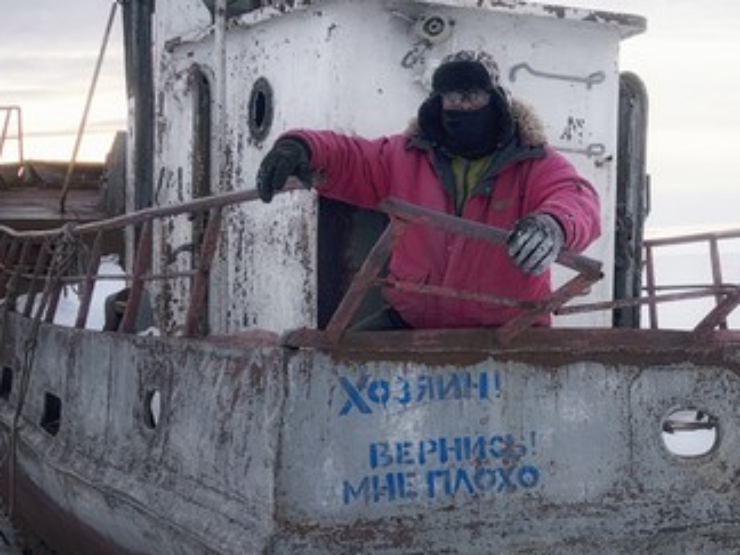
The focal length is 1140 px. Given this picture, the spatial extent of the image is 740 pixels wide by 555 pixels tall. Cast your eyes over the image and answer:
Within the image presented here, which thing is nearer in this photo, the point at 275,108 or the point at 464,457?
the point at 464,457

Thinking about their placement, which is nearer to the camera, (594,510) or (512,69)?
(594,510)

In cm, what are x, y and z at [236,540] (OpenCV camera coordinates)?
(-40, 81, 358)

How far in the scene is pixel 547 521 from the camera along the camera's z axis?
352cm

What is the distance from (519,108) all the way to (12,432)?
10.5 feet

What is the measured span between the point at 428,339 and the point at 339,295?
1.89 metres

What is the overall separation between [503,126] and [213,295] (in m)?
2.41

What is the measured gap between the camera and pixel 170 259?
5983 millimetres

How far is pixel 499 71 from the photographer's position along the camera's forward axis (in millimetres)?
5494

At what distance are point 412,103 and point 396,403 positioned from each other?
87.7 inches

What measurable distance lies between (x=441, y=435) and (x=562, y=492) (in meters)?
0.44

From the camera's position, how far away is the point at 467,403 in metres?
3.48

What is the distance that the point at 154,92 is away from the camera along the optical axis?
7092mm

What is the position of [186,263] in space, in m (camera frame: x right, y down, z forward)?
(-1.03, -0.08, 6.68)

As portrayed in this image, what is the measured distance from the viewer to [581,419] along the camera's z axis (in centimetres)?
358

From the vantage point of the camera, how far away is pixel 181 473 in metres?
4.18

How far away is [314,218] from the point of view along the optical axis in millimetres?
5275

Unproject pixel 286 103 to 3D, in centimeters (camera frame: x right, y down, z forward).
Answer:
(-39, -83, 553)

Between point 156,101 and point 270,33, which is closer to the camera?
point 270,33

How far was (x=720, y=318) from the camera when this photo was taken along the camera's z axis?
3.69 metres

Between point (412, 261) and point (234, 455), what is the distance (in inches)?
40.9

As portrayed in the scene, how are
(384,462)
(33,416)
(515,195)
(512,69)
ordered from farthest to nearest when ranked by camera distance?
(33,416) → (512,69) → (515,195) → (384,462)

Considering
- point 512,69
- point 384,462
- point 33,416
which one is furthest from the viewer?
point 33,416
